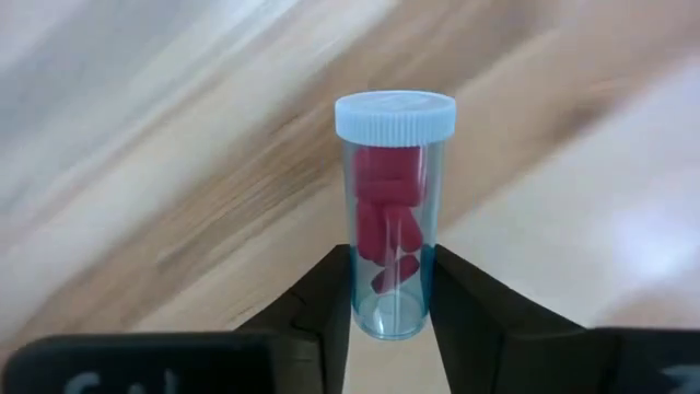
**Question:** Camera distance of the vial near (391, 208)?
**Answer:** ~3.2 in.

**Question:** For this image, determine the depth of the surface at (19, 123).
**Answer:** ~4.4 in.

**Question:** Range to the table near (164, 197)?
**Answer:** ~4.9 in.

